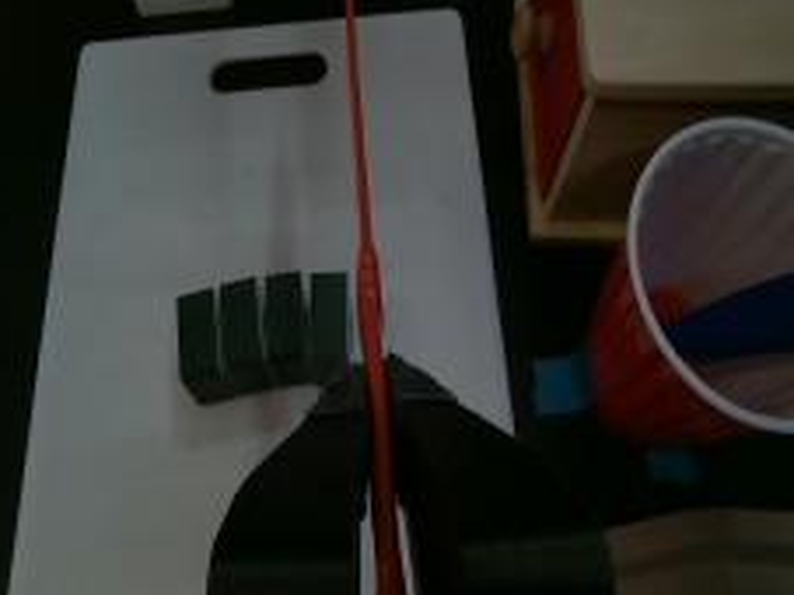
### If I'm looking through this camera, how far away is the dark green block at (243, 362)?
27.7 centimetres

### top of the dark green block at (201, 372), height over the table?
4.0 centimetres

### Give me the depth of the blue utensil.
22.9 centimetres

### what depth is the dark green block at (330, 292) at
28.6 centimetres

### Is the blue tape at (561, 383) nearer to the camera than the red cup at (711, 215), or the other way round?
The red cup

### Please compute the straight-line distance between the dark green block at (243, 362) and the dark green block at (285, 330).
2.4 centimetres

